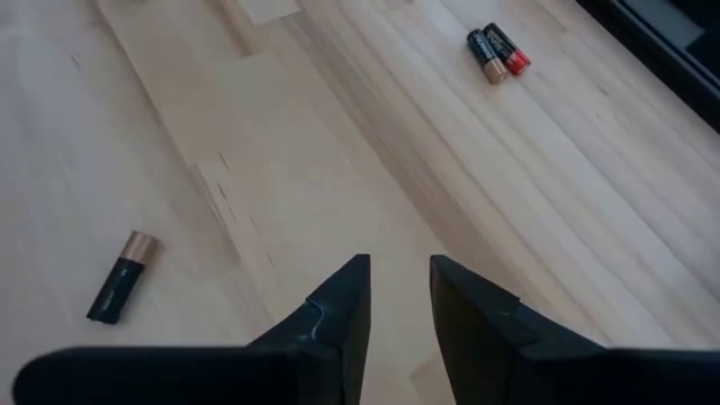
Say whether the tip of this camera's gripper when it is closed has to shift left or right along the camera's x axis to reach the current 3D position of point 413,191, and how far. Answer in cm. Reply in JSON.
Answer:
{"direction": "right", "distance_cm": 2.3}

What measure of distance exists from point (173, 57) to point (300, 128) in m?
0.108

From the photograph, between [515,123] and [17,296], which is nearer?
[17,296]

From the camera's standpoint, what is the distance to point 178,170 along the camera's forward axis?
22.9 cm

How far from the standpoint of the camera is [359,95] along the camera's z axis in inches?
10.71

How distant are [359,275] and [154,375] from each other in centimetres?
5.5

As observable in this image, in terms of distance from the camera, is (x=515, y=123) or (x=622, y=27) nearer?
(x=515, y=123)

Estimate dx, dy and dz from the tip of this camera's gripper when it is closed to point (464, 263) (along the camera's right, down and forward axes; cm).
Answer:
(5.3, 1.9, 12.3)

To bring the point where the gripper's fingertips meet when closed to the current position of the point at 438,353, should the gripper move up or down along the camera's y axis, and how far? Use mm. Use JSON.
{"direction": "down", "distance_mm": 67}

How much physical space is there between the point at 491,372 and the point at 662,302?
252mm

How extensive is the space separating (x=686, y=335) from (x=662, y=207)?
3.63 inches

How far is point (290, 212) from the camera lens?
0.752 feet

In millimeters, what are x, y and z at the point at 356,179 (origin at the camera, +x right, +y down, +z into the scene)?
(-5, -17, 245)

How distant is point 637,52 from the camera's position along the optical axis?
1.099 ft

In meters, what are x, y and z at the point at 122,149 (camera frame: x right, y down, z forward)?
(-0.153, -0.035, 0.229)

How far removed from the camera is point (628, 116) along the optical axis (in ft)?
1.000

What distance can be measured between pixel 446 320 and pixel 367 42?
26.1cm

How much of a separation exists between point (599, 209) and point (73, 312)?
0.336 m

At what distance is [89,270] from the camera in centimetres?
19.9

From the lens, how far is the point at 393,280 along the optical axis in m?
0.222

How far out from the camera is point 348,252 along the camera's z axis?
0.225 meters

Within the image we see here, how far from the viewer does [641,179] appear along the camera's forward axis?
28.0 centimetres

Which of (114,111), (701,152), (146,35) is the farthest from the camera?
(701,152)

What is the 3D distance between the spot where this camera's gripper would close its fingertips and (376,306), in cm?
11.3

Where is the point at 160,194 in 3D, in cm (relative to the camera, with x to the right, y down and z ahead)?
(-12.4, -0.7, 22.1)

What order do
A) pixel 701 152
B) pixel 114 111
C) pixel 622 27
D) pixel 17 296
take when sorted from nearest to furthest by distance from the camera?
pixel 17 296 → pixel 114 111 → pixel 701 152 → pixel 622 27
